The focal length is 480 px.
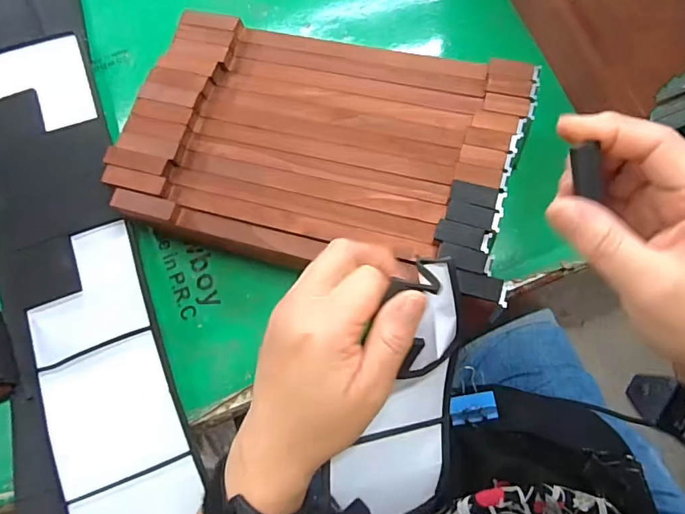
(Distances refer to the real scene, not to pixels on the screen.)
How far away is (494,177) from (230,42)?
244 mm

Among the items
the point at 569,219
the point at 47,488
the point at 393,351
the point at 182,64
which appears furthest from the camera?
the point at 182,64

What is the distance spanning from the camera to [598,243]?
0.210m

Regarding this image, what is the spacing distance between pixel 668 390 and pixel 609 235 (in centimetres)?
14.8

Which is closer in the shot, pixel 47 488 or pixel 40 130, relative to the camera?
pixel 47 488

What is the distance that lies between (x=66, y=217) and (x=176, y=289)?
0.107 metres

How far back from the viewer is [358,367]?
244 mm

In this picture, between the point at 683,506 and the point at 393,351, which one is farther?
the point at 683,506

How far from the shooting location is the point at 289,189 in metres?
0.369

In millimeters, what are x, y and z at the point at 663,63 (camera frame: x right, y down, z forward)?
(215, -130, 308)

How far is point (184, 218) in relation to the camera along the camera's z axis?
0.374 m

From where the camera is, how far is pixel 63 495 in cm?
35.7

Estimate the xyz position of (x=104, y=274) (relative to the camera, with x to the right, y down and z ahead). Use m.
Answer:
(-0.189, 0.014, 0.401)

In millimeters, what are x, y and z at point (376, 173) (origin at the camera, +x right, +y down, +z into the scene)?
(26, -62, 360)

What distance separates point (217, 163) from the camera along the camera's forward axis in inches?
15.15

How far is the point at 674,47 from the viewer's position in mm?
295

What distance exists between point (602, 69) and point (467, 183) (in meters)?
0.160

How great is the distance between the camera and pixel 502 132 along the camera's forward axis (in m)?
0.340

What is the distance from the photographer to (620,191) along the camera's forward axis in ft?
0.801

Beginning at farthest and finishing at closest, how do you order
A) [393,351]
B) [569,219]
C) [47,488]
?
[47,488] → [393,351] → [569,219]

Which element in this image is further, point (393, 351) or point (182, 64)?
point (182, 64)

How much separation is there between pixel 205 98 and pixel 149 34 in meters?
0.135

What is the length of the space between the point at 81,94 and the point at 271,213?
22.5 cm
